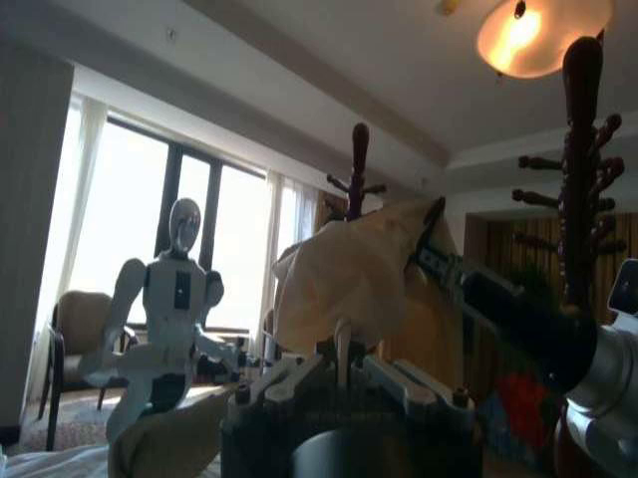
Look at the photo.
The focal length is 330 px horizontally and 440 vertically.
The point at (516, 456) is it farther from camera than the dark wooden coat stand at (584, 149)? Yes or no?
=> yes
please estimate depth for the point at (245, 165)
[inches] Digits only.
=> 197.7
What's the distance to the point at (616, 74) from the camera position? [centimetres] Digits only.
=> 250.1
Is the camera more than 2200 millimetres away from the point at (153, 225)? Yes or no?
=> yes
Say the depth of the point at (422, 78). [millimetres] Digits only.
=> 2918
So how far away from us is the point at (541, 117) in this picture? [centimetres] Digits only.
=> 320.8
